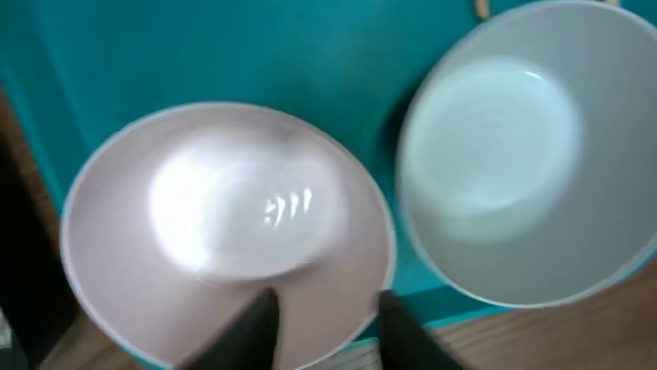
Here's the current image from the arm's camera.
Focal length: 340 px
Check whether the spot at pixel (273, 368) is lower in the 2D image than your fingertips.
Yes.

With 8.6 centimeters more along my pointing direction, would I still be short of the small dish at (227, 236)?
no

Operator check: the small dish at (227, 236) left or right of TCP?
Left, that's it.

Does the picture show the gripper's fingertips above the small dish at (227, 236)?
No.

